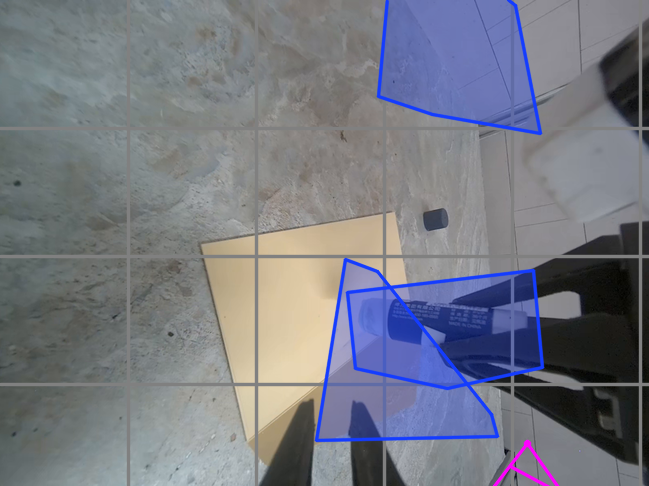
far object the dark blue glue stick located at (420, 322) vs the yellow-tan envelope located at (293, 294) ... yellow-tan envelope
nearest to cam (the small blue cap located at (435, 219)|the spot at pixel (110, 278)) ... spot at pixel (110, 278)
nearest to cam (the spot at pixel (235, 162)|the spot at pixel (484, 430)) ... spot at pixel (235, 162)
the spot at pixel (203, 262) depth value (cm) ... 15.3
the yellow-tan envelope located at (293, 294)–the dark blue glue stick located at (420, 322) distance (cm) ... 8.8
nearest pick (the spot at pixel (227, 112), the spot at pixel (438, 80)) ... spot at pixel (227, 112)
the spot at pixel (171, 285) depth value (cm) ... 14.0
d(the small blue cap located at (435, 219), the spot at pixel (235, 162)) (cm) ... 27.8
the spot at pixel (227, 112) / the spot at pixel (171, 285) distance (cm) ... 10.5
